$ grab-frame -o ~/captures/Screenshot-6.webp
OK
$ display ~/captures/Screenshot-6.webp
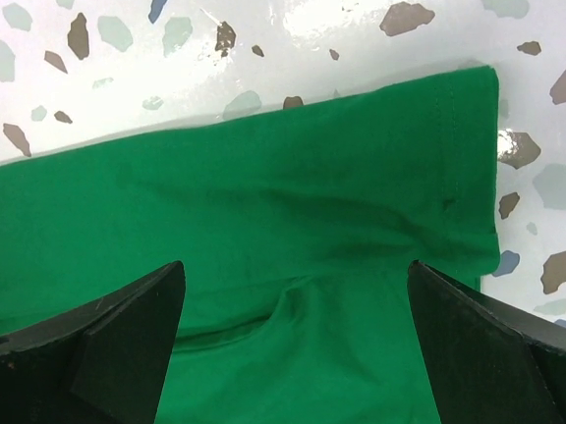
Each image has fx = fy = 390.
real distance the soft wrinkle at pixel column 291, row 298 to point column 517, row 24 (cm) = 17
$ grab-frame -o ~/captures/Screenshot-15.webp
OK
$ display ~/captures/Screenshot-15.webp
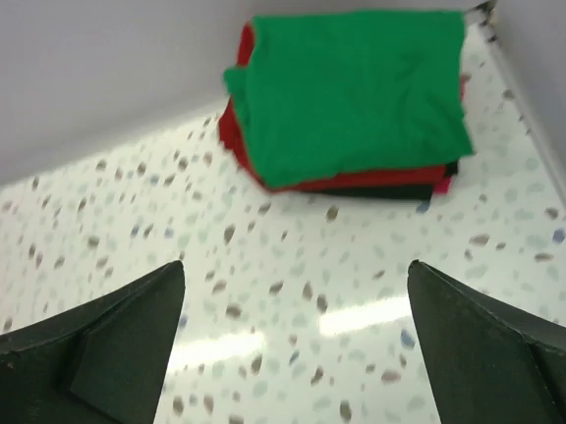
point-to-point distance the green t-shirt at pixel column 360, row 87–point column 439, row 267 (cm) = 22
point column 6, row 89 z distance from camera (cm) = 53
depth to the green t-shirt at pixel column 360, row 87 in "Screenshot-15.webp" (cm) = 40
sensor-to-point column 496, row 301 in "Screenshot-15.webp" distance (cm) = 10
